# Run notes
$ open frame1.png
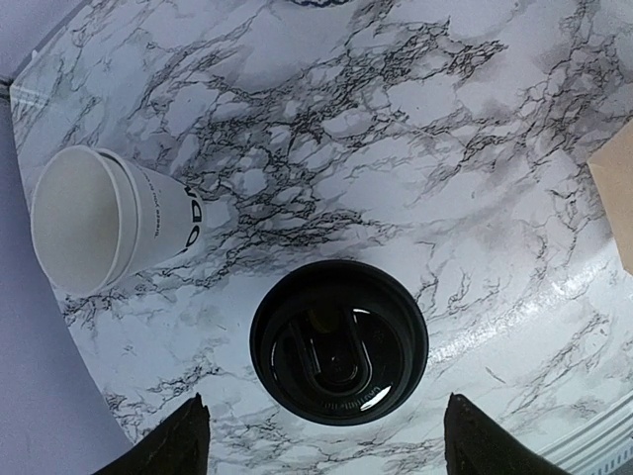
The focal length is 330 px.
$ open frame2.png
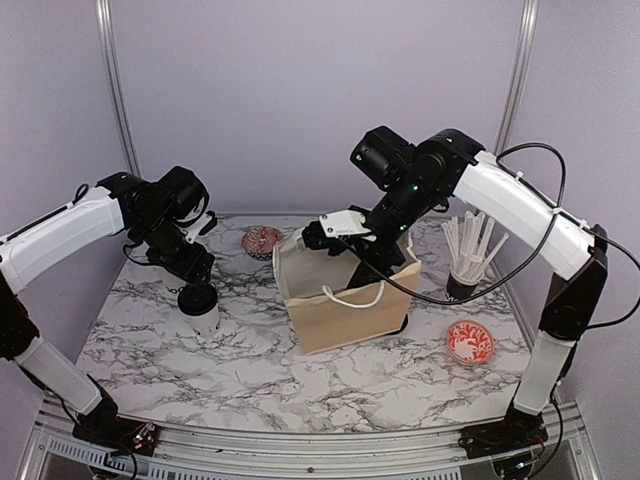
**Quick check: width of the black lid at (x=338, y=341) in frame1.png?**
8.7 cm

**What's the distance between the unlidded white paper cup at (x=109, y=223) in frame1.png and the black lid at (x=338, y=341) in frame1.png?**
14.3 cm

